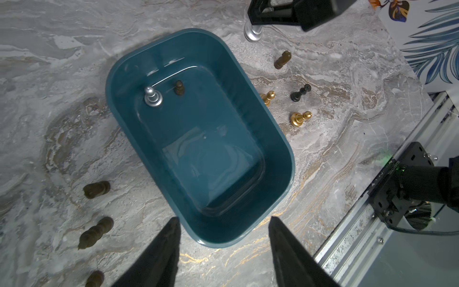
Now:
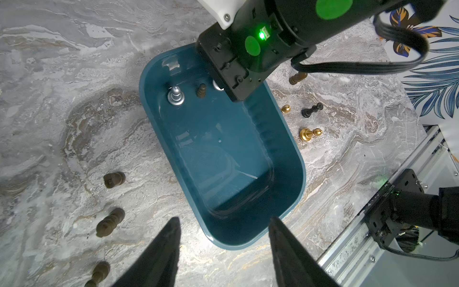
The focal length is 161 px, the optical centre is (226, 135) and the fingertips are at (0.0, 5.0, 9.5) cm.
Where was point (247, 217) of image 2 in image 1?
[239, 212]
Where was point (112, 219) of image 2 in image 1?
[96, 230]
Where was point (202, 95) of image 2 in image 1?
[181, 93]
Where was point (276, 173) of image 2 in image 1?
[267, 163]
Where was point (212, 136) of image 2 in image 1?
[196, 133]
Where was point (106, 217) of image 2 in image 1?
[92, 228]
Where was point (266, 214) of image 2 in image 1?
[257, 207]
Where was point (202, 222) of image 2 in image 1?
[186, 224]
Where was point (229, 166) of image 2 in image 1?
[217, 162]
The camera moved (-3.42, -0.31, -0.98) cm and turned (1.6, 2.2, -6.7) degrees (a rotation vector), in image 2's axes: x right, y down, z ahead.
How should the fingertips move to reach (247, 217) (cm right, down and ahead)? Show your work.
In image 1: (239, 212)
Lens distortion: small
Corrected for the turn = (239, 212) rotated by (-1.6, -2.2, 6.7) degrees = (224, 218)
Disparity in x = 224 - 247 = -23 px
Pixels from centre = 224 - 226 = -2 px
Depth = (focal length · move right - pixels from centre · move ahead) / disparity = (161 · (-3.42) - (-2) · (-0.98)) / (-23) = (-550.62 - 1.96) / (-23) = -552.58 / (-23) = 24.0 cm
Right of the camera ≈ 3.1 cm
Down from the camera ≈ 11.4 cm
From the fingertips = (right, down, depth) - fingertips = (3.1, 11.4, 24.0) - (0.0, 5.0, 9.5) = (3.1, 6.4, 14.5) cm
Would closing now pinch that exact spot? no
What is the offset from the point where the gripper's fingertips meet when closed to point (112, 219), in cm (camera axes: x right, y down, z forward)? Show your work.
In image 1: (96, 230)
Lens distortion: small
Corrected for the turn = (96, 230) rotated by (-1.6, -2.2, 6.7) degrees = (72, 222)
Disparity in x = 72 - 112 = -40 px
Pixels from centre = 72 - 226 = -154 px
Depth = (focal length · move right - pixels from centre · move ahead) / disparity = (161 · (-3.42) - (-154) · (-0.98)) / (-40) = (-550.62 - 150.92) / (-40) = -701.54 / (-40) = 17.5 cm
Right of the camera ≈ -12.4 cm
Down from the camera ≈ 8.6 cm
From the fingertips = (right, down, depth) - fingertips = (-12.4, 8.6, 17.5) - (0.0, 5.0, 9.5) = (-12.4, 3.6, 8.0) cm
Would closing now pinch that exact spot? no
